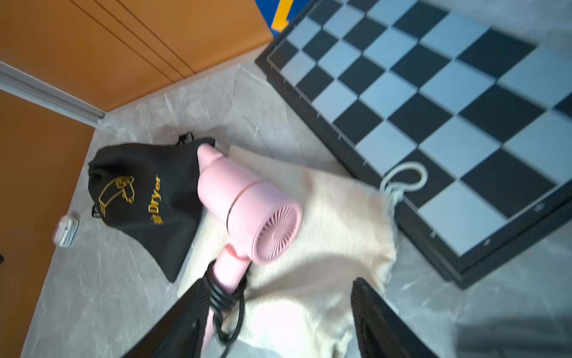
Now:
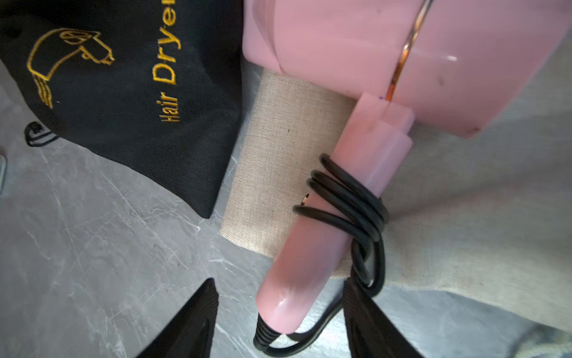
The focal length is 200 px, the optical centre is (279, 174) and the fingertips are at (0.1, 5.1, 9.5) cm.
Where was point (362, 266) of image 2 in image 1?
[218, 327]
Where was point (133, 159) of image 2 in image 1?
[141, 239]
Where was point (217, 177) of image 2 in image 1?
[180, 259]
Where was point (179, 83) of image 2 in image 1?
[160, 213]
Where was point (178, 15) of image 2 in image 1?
[161, 185]
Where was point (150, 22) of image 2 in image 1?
[150, 185]
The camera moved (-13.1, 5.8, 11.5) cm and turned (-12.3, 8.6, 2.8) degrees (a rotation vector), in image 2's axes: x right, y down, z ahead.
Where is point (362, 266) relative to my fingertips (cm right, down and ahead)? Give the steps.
Same point in image 1: (218, 327)
Lens distortion: small
Without the rotation = (218, 327) rotated by (12.3, -8.6, -2.8) degrees = (200, 277)
Shift in x = 200 - 362 = -162 px
Pixels from centre = 200 - 279 = -79 px
Depth = (focal length · move right - pixels from centre · move ahead) / shift = (200 · (-13.1) - (-79) · 11.5) / (-162) = (-2620 - (-908.5)) / (-162) = -1711.5 / (-162) = 10.6 cm
Right of the camera ≈ 4.4 cm
Down from the camera ≈ 4.5 cm
Offset = (right, down, depth) - fingertips = (4.4, 4.5, 10.6) - (0.1, 5.1, 9.5) = (4.3, -0.6, 1.1) cm
Would the fingertips close on that exact spot? maybe
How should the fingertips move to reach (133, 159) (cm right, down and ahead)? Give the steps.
Same point in image 1: (141, 239)
Lens distortion: small, but non-square pixels can throw off triangulation
Depth ≈ 19.1 cm
Right of the camera = (x - centre x) · depth / focal length = (133 - 279) · 19.1 / 200 = -13.9 cm
Down from the camera = (y - centre y) · depth / focal length = (159 - 174) · 19.1 / 200 = -1.4 cm
Offset = (right, down, depth) - fingertips = (-13.9, -1.4, 19.1) - (0.1, 5.1, 9.5) = (-14.0, -6.5, 9.6) cm
Would the fingertips close on that exact spot? no
